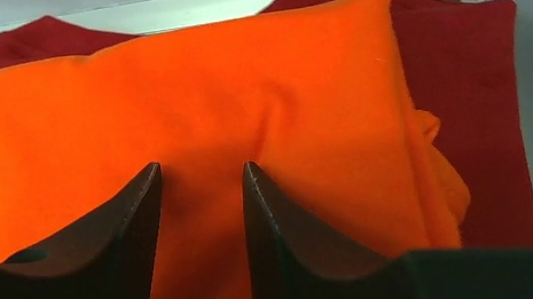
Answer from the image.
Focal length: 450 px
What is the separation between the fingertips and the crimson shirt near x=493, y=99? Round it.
11 centimetres
